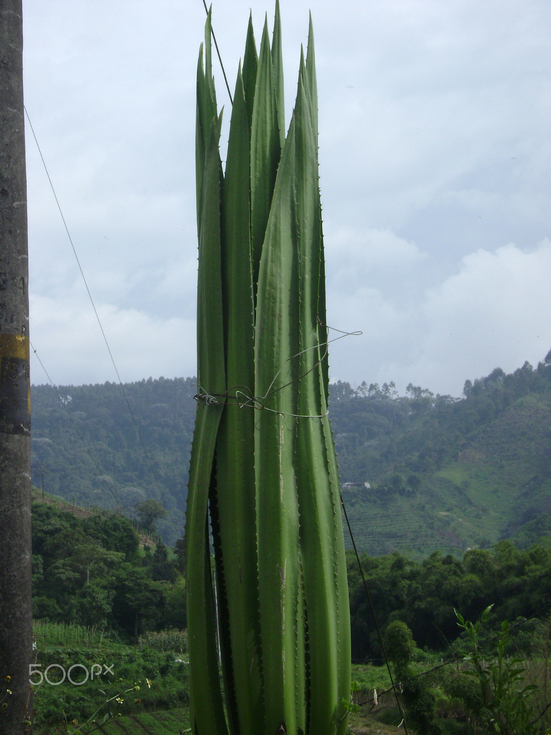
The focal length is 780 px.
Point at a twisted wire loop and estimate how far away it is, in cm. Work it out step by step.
Position in the image: (259, 400)
Edges: (198, 402), (361, 333)
Span in pixels = √((361 − 198)² + (402 − 333)²) = 177 px
True span ≈ 40.0 cm
Distance = focal length × true span ÷ span in pixels = 780 × 40.0 ÷ 177 = 176.3 cm
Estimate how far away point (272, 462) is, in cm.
172.0
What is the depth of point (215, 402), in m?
1.769
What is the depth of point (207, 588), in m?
1.741
